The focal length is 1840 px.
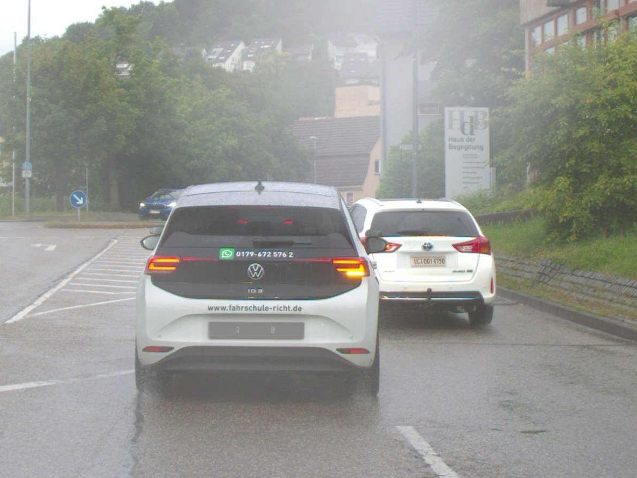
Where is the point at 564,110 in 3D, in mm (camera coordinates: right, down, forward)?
(3713, -1927, 27946)

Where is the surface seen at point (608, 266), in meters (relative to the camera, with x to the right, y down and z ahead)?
(3.83, 0.36, 24.54)

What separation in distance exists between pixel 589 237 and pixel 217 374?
16.5m

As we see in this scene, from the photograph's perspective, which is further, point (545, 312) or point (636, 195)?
point (636, 195)

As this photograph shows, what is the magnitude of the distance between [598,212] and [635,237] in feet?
2.16

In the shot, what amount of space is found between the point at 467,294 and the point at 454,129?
3852 cm

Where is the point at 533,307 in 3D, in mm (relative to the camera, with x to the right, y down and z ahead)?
(2813, 894, 24310)

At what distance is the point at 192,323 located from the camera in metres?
12.4

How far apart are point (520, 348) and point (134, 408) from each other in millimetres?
6401

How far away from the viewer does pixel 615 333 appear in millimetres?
20125

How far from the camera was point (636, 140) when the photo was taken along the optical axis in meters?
28.1

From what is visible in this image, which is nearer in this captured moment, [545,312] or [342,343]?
[342,343]

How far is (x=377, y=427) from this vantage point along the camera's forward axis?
11.9 meters

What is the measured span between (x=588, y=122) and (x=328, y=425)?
663 inches

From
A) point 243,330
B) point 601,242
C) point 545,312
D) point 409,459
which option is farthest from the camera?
point 601,242

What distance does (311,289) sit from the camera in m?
12.4

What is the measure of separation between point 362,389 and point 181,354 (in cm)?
124

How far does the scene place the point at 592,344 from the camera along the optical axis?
61.3 ft

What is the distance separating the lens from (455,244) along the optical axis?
65.6 ft

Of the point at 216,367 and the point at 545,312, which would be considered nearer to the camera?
the point at 216,367

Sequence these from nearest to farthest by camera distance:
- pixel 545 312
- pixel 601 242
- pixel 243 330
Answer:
pixel 243 330, pixel 545 312, pixel 601 242

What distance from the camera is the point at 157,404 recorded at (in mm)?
12628

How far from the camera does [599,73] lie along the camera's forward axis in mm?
27500
